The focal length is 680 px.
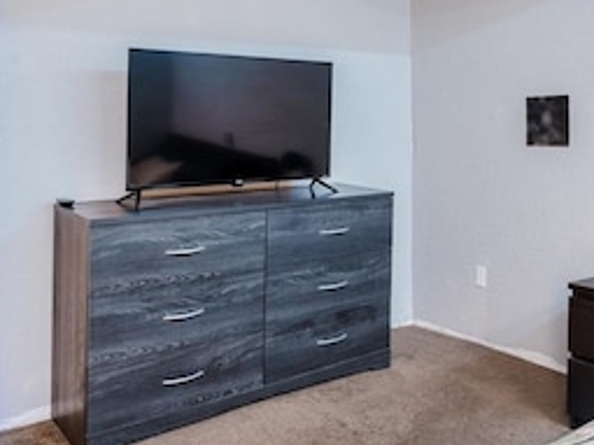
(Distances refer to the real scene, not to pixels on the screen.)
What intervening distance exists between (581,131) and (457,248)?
3.48 ft

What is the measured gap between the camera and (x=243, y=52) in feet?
11.3

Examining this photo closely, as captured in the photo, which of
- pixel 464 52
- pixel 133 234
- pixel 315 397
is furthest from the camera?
pixel 464 52

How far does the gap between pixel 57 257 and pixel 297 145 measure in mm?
1196

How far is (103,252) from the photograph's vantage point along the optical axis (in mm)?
2623

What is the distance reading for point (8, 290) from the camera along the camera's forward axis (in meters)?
2.97

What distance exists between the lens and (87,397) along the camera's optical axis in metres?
2.66

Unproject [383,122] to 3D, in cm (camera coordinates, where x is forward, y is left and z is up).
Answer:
(404, -53, 62)

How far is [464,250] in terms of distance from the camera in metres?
3.89

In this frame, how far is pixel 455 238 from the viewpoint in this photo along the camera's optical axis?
3.94m

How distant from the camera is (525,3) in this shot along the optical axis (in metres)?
3.37

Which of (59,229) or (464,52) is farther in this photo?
(464,52)

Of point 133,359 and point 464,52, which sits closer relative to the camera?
point 133,359

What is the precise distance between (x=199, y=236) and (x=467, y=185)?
1.72m

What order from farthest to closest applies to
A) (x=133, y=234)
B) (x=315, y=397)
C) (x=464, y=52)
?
(x=464, y=52) > (x=315, y=397) > (x=133, y=234)

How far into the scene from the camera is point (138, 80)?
2.88 meters

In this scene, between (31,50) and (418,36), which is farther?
(418,36)

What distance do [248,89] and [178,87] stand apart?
35cm

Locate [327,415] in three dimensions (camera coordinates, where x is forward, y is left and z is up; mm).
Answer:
(2960, -144, -803)

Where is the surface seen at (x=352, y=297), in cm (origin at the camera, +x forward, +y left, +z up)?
(334, -29, -35)

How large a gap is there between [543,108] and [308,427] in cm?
191

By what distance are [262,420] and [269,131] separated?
51.3 inches

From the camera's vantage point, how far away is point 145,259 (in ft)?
8.89
